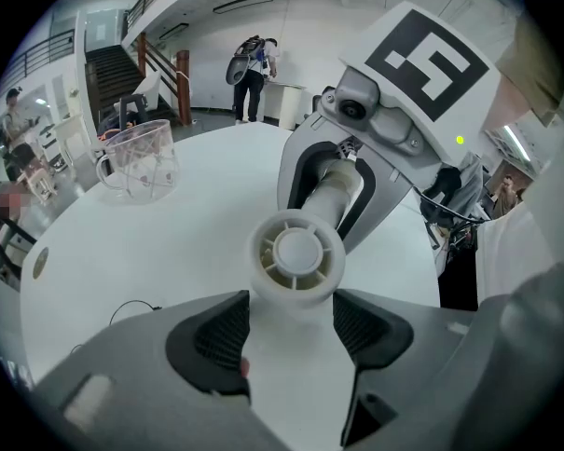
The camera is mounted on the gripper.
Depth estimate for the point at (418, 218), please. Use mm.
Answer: I'd estimate 227 mm.
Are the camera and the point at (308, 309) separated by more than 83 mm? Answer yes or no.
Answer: yes
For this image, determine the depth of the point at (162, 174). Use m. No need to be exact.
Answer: It's roughly 0.14 m from the lens.
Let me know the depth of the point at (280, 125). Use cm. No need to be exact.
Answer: I'd estimate 202 cm.
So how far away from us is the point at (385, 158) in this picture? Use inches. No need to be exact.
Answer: Approximately 4 in.
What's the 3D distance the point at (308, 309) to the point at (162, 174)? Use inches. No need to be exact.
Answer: Just about 9 in.
